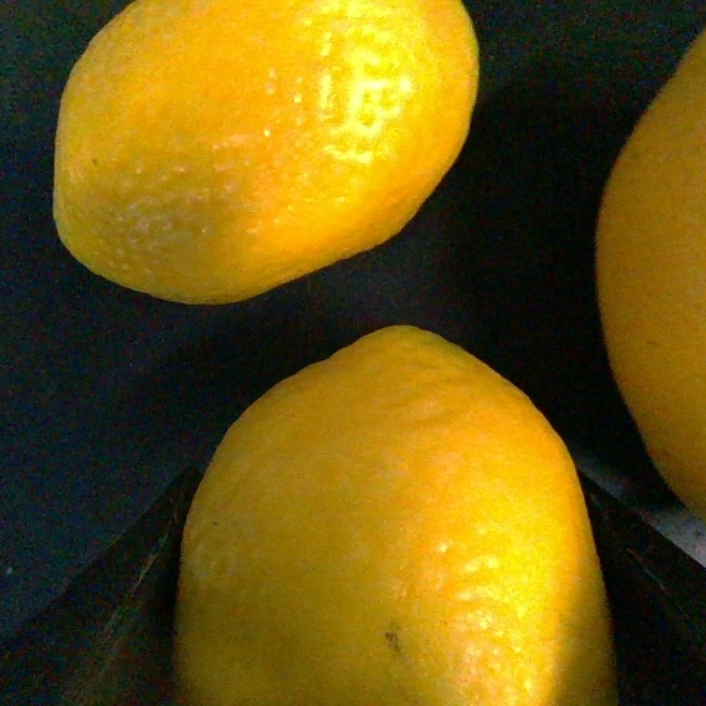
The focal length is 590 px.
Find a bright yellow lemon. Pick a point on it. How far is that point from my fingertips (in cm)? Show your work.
Where the fingertips would meet: at (381, 491), depth: about 10.0 cm
Bright yellow lemon: at (387, 531), depth: about 6.5 cm
Ahead = object depth - fingertip depth = 6.5 - 10.0 = -3.5 cm
Right of the fingertips: about -0.2 cm
Down from the fingertips: about -0.4 cm
Straight-line distance = sqrt(ahead^2 + right^2 + down^2) = sqrt((-3.5)^2 + (-0.2)^2 + (-0.4)^2) = 3.5 cm
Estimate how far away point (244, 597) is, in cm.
6.8
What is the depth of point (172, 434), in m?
0.135
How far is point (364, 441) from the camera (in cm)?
7.0
